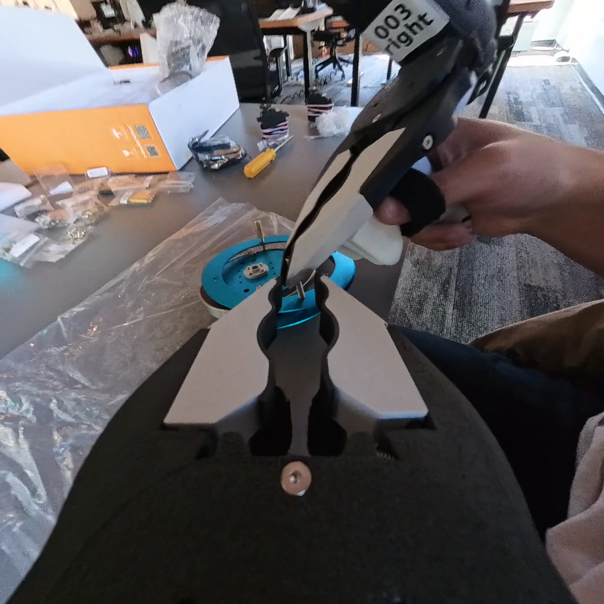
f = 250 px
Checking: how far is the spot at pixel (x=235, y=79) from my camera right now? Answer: 1896 millimeters.
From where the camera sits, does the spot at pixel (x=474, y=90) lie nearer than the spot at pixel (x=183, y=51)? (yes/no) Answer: Yes.
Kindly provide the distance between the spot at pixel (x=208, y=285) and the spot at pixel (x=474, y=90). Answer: 216 millimeters.
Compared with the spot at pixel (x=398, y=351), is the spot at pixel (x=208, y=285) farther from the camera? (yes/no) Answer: Yes.
